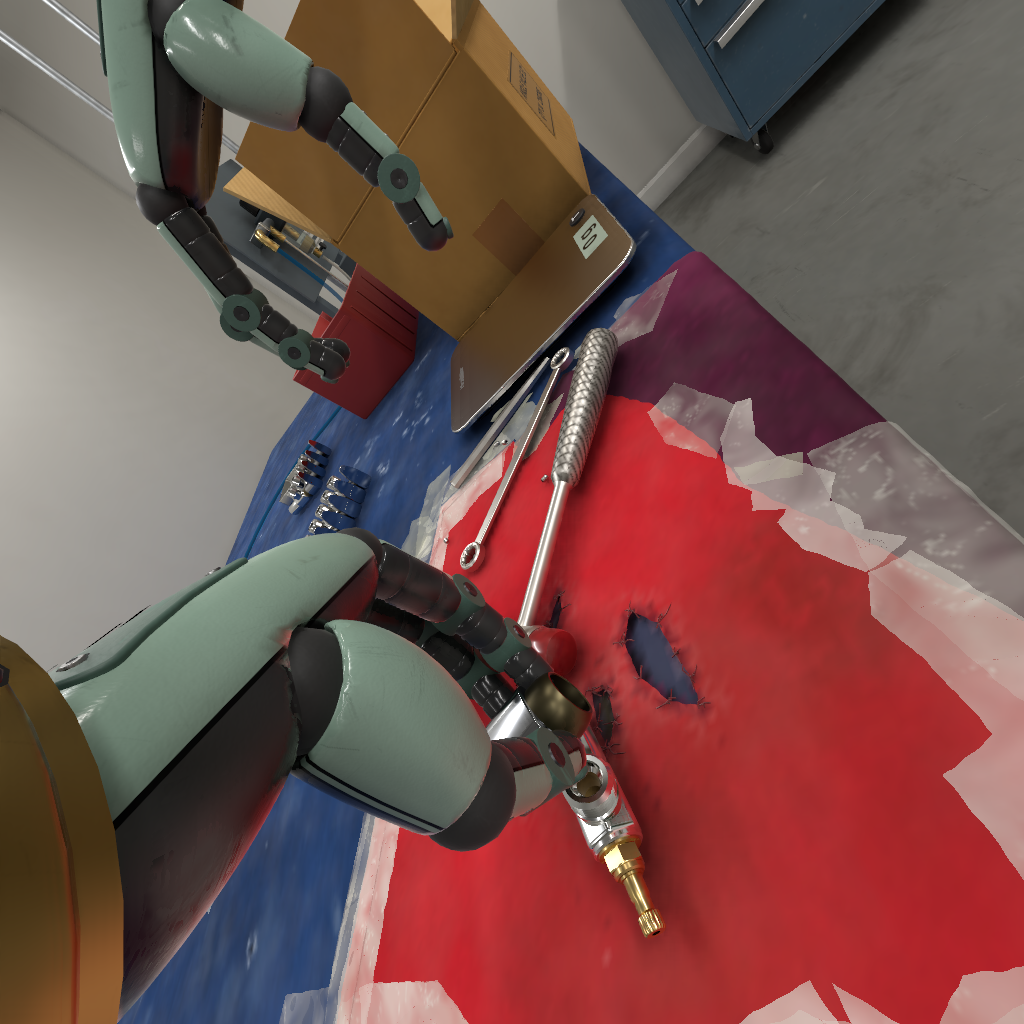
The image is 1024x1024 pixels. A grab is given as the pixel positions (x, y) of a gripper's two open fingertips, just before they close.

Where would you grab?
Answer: [[496, 476], [534, 475]]

